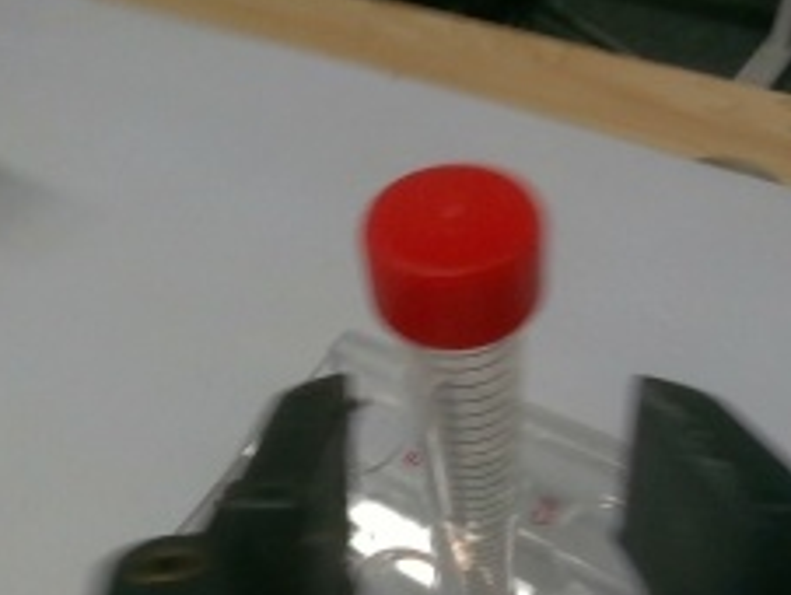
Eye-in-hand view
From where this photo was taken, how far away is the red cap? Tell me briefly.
Seen from the camera, the red cap lies at a depth of 3.3in.
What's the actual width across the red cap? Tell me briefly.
In reality, the red cap is 0.7in wide.
